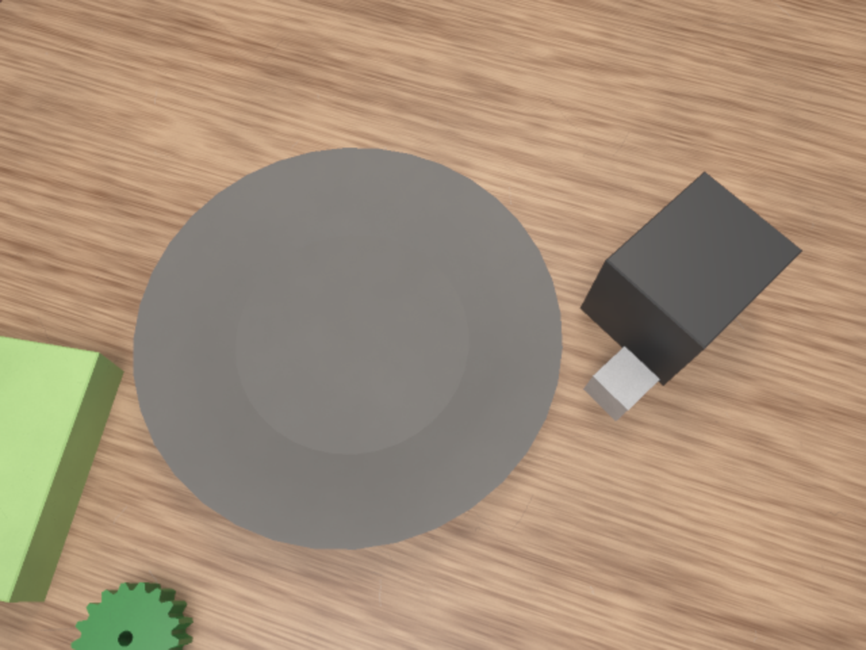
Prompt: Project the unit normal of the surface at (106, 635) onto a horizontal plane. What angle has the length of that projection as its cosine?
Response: Approx. 90 deg

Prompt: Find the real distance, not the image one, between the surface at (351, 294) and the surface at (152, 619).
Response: Approx. 17.2 cm

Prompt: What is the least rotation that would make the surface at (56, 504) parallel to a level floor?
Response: Approx. 90 deg

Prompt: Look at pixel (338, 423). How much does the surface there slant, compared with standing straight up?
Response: Approx. 90 deg

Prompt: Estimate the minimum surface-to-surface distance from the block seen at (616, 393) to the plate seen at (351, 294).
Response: Approx. 1.5 cm

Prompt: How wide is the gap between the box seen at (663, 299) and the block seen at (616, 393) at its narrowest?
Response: Approx. 0.8 cm

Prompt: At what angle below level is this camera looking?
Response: Approx. 69 deg

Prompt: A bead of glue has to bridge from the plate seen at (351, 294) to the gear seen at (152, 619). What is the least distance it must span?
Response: Approx. 3.8 cm

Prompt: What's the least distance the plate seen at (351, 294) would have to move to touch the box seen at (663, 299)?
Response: Approx. 1.6 cm

